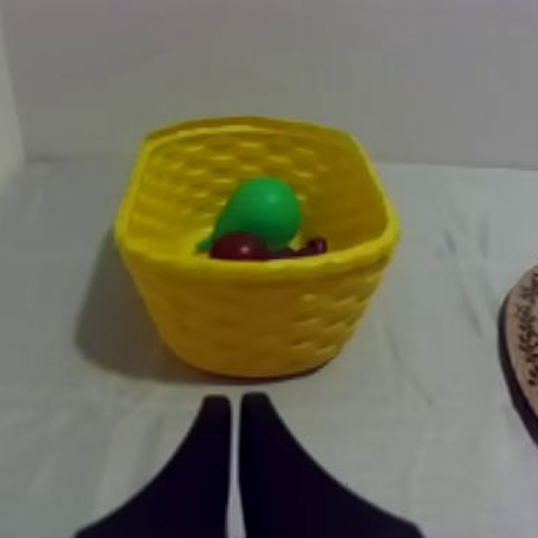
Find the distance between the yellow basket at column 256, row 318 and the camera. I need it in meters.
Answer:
Estimated at 0.336 meters.
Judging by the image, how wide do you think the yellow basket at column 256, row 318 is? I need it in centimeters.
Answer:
I'd put it at 17.1 centimeters.
